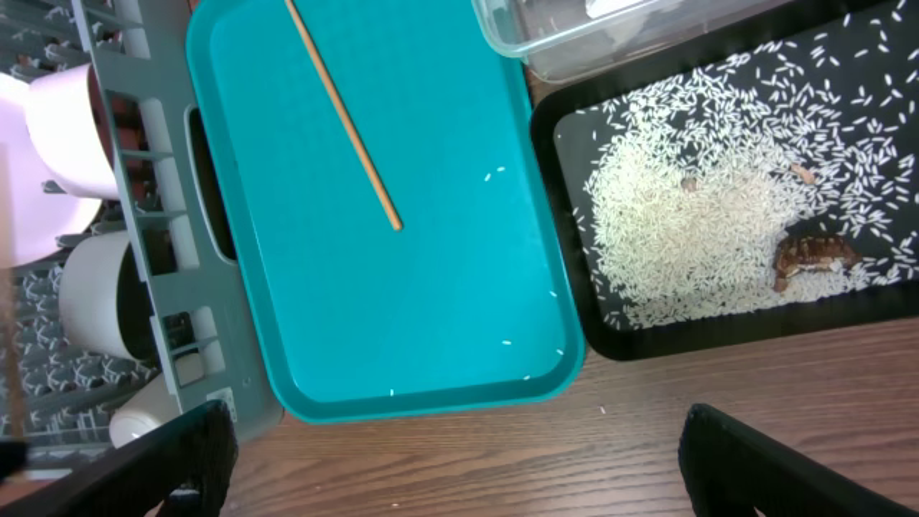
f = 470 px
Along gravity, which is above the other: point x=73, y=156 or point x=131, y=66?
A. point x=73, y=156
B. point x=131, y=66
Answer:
A
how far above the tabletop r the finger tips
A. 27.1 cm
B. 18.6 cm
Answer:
A
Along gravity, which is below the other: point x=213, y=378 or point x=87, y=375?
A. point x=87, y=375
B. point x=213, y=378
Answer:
A
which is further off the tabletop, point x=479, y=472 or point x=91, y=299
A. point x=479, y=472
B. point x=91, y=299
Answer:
B
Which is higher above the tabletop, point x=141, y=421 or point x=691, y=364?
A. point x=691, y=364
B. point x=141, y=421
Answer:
B
